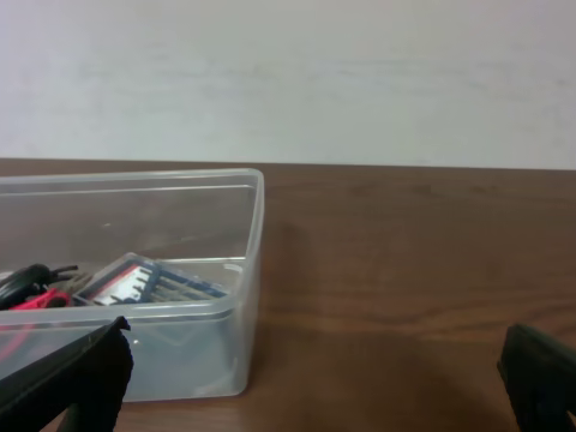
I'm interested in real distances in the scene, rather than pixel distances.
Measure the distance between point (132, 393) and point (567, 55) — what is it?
24.27 inches

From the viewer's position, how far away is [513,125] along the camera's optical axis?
0.539 meters

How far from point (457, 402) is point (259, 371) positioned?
14.2 centimetres

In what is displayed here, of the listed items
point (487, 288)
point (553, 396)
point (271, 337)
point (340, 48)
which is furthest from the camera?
point (340, 48)

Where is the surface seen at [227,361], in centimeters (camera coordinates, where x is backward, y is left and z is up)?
(-25.0, 3.8, -9.3)

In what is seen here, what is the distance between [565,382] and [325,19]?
528 mm

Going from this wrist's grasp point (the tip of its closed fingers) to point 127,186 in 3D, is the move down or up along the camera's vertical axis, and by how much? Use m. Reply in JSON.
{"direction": "up", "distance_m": 0.062}

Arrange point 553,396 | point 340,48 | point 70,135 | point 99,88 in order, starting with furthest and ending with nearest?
point 70,135 → point 99,88 → point 340,48 → point 553,396

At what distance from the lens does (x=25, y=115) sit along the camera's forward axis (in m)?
0.653

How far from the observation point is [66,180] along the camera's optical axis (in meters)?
0.373

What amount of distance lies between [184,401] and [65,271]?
0.215 m

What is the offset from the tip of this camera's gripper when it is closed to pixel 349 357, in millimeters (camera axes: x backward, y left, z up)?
(-204, -42, -75)

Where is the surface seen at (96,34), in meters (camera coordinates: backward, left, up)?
(-0.567, 0.271, 0.259)

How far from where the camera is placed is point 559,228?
0.427 meters

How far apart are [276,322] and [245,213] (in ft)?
0.368

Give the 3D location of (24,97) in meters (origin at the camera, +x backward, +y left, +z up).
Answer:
(-0.637, 0.416, 0.187)

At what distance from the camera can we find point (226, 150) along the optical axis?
62.8cm

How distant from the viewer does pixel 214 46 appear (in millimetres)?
548

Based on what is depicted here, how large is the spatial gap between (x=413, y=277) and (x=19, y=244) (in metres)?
0.395

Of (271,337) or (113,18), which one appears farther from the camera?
(113,18)

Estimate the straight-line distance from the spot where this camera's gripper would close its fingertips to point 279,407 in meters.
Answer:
0.198

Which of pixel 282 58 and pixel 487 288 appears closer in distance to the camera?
pixel 487 288

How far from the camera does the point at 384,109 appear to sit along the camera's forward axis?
21.88 inches

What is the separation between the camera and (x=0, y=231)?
0.398 m

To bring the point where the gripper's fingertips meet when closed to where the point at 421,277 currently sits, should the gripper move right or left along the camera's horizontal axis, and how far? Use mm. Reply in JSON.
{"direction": "right", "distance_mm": 125}

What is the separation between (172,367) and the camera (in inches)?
9.89

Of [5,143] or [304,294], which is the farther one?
[5,143]
